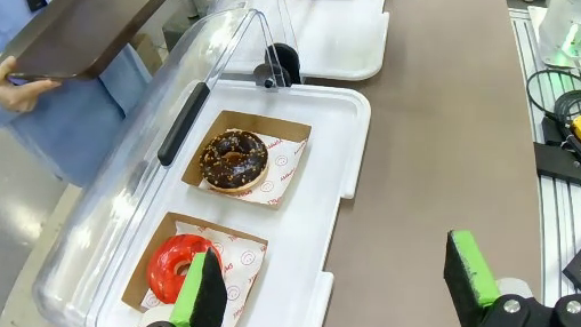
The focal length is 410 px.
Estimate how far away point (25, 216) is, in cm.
166.2
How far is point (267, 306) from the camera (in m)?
0.433
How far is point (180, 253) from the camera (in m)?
0.452
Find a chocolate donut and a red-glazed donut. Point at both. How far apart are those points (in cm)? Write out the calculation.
Chocolate donut: at (234, 158), depth: about 54.4 cm
Red-glazed donut: at (174, 255), depth: about 45.0 cm
Gap in the image plane: about 12.2 cm
Depth gap = 54.4 - 45.0 = 9.4 cm
Distance = sqrt(gap in the image plane^2 + depth gap^2) = sqrt(12.2^2 + 9.4^2) = 15.4 cm
